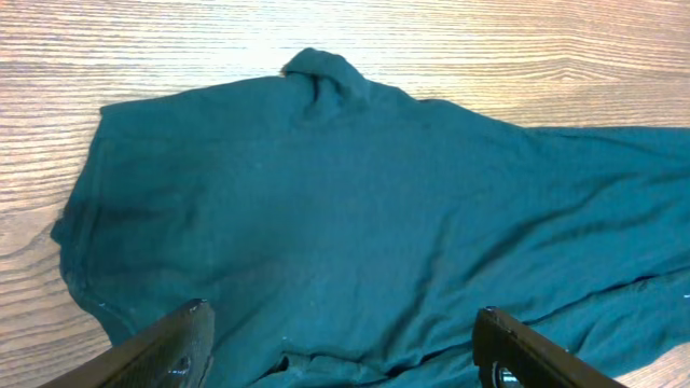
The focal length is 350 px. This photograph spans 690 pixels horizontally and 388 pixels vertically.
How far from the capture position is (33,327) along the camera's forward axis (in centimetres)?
21.0

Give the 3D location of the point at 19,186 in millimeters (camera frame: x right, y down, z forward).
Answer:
(-196, -5, 208)

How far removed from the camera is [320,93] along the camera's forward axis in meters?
0.258

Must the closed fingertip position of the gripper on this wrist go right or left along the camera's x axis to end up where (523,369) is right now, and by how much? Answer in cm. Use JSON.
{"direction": "right", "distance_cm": 3.7}

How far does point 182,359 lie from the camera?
8.0cm

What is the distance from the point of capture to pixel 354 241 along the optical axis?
279 mm

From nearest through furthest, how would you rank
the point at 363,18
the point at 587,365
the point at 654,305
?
the point at 587,365 → the point at 363,18 → the point at 654,305

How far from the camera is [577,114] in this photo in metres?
0.368

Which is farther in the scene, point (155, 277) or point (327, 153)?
point (327, 153)

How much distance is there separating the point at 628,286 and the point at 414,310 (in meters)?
0.280

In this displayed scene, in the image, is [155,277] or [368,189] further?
[368,189]

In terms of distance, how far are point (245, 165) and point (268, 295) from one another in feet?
0.315

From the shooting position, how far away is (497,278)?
1.070 ft

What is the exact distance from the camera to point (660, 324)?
41.1 cm

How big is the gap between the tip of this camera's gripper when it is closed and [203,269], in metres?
0.175

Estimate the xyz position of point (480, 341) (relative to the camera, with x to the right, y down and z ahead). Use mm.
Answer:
(35, 38, 92)

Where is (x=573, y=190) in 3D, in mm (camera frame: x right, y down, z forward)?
(237, -5, 364)

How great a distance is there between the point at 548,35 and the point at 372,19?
0.648 feet

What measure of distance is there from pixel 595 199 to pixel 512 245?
0.403 feet

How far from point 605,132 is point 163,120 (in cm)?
43.2

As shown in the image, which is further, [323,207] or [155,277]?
[323,207]

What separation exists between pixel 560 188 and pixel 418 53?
203 mm

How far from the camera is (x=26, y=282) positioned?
209 mm

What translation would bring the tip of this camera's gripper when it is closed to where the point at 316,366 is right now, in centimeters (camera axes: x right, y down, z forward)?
(-2.1, 9.5, 16.5)

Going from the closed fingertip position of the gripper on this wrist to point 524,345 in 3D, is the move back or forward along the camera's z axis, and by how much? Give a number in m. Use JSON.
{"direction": "back", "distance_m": 0.025}

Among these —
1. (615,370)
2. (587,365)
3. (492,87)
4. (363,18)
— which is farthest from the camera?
(615,370)

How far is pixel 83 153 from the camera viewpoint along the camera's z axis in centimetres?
21.9
